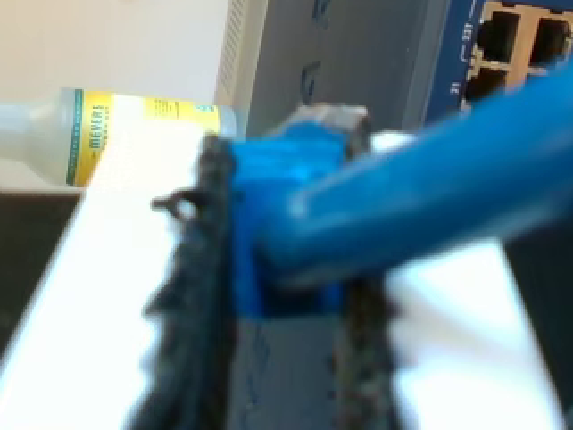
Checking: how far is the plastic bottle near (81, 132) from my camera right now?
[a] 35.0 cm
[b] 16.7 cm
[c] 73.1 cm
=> c
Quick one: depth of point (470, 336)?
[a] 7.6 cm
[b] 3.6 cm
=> a
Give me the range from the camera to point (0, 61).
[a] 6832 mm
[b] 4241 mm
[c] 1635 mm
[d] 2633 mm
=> d
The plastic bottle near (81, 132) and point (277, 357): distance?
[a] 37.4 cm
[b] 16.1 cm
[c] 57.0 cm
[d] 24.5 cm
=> a
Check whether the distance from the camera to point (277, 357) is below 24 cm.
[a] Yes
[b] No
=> b
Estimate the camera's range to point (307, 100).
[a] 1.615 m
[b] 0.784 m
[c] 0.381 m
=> c
